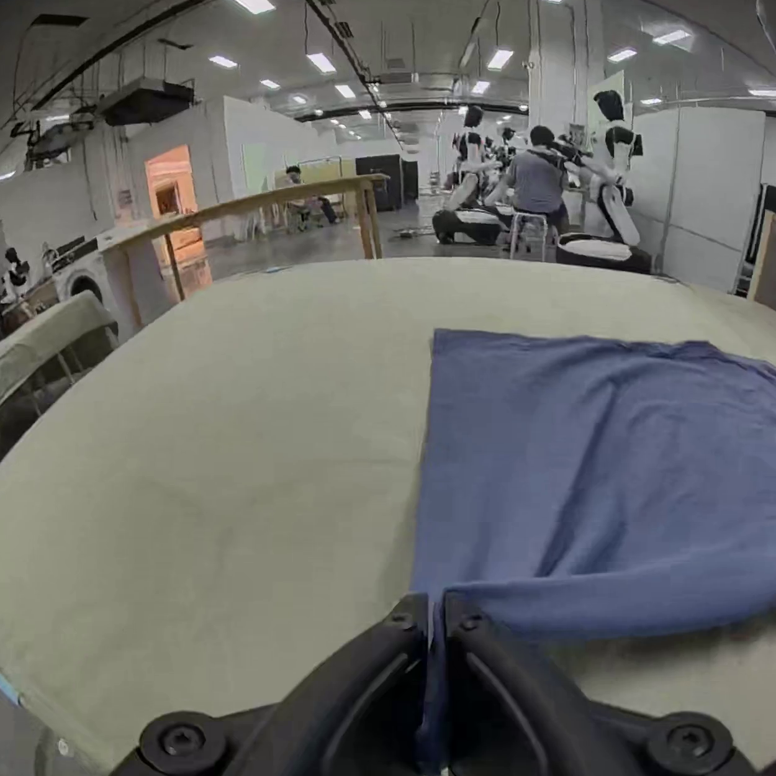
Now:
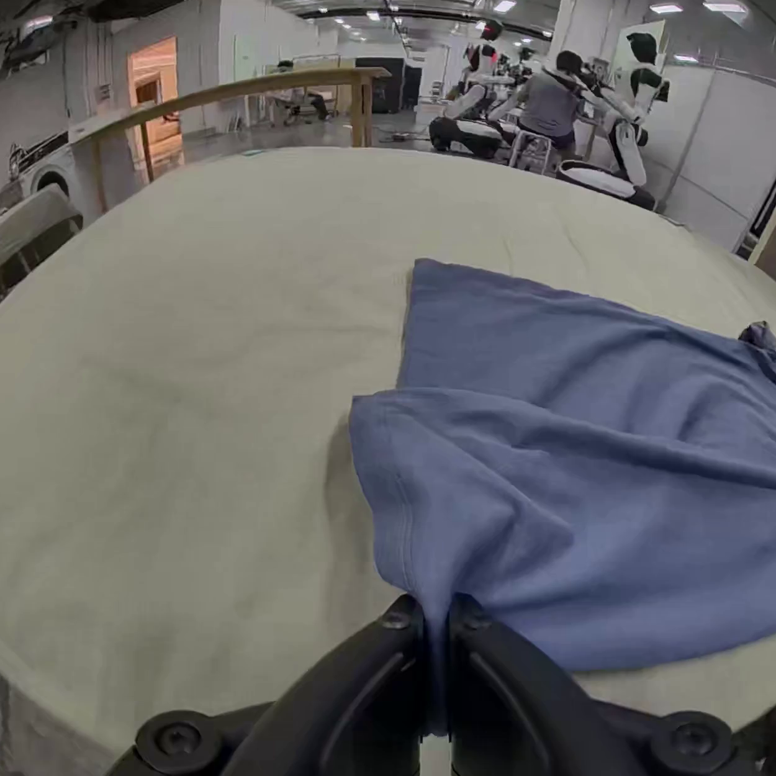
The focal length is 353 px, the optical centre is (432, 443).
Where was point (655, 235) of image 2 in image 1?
[652, 301]
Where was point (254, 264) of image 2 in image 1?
[290, 391]
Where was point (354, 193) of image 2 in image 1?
[371, 310]
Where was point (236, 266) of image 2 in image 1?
[274, 393]
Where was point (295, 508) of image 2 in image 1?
[350, 613]
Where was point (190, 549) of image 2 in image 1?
[261, 648]
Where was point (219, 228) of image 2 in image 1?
[253, 351]
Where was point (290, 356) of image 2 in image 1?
[333, 481]
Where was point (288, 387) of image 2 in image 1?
[334, 510]
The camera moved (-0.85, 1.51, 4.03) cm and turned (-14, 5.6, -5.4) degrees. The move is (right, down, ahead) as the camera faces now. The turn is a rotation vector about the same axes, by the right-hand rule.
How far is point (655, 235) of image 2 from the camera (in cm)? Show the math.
Same point in image 1: (652, 301)
Lens distortion: too large to triangulate
Depth by eye ≈ 60.3 cm
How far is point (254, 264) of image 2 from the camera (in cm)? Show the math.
Same point in image 1: (290, 391)
Lens distortion: too large to triangulate
Depth by eye ≈ 30.1 cm
